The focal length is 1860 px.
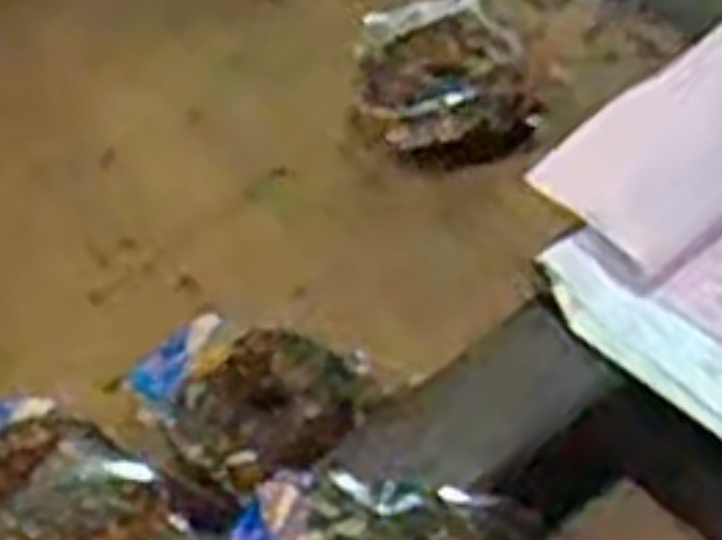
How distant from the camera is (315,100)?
0.917 m

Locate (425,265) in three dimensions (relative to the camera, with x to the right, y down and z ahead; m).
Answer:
(0.029, -0.002, 0.830)

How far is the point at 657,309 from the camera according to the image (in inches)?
29.14

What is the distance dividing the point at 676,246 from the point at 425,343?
0.115 meters

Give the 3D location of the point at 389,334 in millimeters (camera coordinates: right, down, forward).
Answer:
(12, 28, 800)

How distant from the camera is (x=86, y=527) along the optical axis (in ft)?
2.195

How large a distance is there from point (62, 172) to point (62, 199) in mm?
19

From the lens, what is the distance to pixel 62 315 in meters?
0.836

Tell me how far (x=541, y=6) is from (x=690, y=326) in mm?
267

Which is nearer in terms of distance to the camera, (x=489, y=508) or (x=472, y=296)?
(x=489, y=508)

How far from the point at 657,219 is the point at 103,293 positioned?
0.836ft

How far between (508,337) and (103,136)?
243 mm

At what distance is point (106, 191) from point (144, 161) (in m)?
0.026

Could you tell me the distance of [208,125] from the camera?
2.995 ft

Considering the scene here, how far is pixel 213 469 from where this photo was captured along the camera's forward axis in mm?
734

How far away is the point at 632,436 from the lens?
76.7 cm

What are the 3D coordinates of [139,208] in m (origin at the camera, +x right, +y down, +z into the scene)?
(-0.104, -0.029, 0.873)

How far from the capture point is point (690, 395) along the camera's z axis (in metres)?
0.715

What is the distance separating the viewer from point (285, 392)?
751 millimetres
